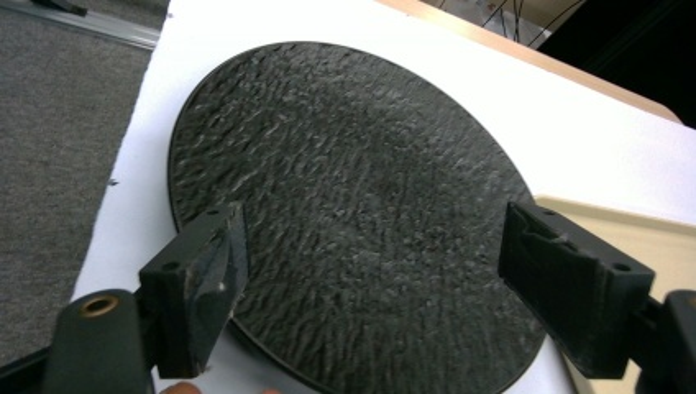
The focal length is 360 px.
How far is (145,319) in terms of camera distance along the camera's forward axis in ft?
0.212

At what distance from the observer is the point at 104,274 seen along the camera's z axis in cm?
12.9

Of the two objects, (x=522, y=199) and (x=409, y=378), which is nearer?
(x=409, y=378)

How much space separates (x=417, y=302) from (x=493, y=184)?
3.99 inches

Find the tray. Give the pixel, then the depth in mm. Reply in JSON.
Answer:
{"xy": [624, 230], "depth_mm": 304}

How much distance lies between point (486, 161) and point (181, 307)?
0.693 ft

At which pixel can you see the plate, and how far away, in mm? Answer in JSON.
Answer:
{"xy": [353, 163], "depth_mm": 199}

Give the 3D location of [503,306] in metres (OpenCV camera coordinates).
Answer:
(0.077, 0.054, 0.177)

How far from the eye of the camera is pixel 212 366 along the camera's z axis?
0.421 ft

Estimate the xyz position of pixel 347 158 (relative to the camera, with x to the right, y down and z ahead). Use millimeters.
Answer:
(-1, -22, 199)

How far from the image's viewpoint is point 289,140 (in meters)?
0.186

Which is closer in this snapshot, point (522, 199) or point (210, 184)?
point (210, 184)

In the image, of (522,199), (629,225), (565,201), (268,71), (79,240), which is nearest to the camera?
(268,71)

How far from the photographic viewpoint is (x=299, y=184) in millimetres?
175

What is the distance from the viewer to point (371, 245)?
6.93 inches

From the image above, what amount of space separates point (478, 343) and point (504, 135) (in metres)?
0.209

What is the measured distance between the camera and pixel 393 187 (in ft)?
0.662

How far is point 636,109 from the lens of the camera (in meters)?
0.519
